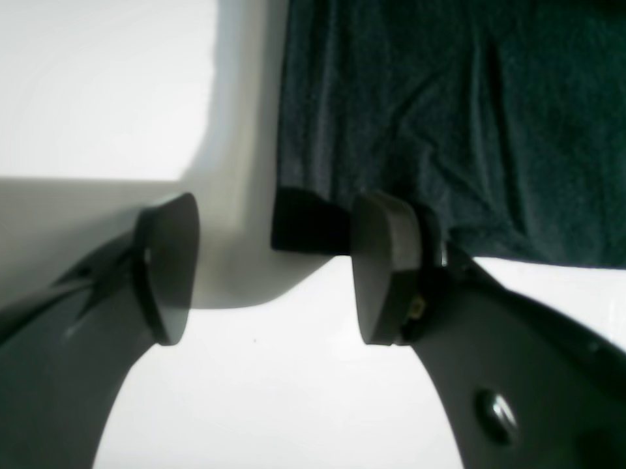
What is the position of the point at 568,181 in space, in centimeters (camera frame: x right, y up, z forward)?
(9.0, 1.9, 13.3)

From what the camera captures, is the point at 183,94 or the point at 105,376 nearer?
the point at 105,376

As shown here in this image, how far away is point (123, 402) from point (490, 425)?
10.6cm

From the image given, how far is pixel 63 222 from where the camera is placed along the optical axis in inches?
4.52

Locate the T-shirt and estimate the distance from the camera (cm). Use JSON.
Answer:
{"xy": [486, 131], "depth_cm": 13.1}

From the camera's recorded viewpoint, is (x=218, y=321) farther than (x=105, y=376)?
Yes

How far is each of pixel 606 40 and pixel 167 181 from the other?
0.171 metres

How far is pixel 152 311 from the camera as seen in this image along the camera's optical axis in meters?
0.082

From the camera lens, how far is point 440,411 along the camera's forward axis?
11.8 cm

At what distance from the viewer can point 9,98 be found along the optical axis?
0.118m

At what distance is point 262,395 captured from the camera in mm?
114

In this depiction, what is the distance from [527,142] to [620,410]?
10.7cm

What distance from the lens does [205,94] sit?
0.406 ft

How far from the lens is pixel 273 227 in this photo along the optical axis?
0.118 meters

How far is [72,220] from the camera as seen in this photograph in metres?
0.115

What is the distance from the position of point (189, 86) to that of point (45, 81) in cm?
5.2

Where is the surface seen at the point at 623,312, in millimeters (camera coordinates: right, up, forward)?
(107, -27, 130)
